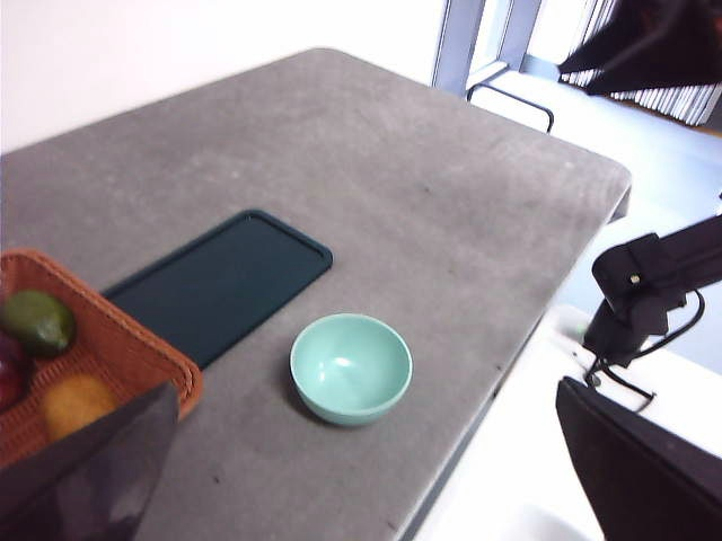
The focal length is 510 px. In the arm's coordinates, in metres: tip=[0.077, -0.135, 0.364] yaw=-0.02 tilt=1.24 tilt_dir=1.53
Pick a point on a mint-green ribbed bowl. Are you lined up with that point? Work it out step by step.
Mint-green ribbed bowl: at (350, 360)
Spot straight below the gripper: below the image
Offset right in the image: about -0.001 m
Offset up in the image: about 0.290 m
Image right, in the arm's axes = (cos(yaw), sin(yaw)) = (cos(-0.02), sin(-0.02)) = (1.000, -0.020)
Image up, in the arm's axes = (-sin(yaw), cos(yaw)) = (0.020, 1.000)
Move = offset right * image right + offset up * image up = -0.001 * (1.000, -0.020) + 0.290 * (0.020, 1.000) = (0.005, 0.290) m
New position = tip + move = (0.077, -0.135) + (0.005, 0.290) = (0.082, 0.155) m
Length of the move = sqrt(0.005^2 + 0.290^2) = 0.290 m
Lined up (within 0.02 m)? 0.290 >= 0.02, so no
